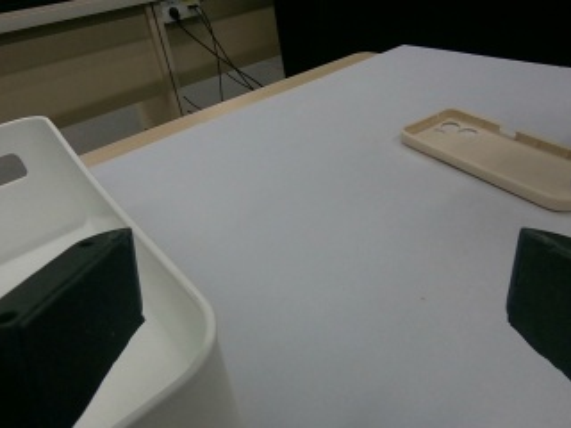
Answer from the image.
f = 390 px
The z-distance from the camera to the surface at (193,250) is 295 millimetres.
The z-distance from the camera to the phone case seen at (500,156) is 354 millimetres.
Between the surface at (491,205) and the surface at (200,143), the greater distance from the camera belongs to the surface at (200,143).
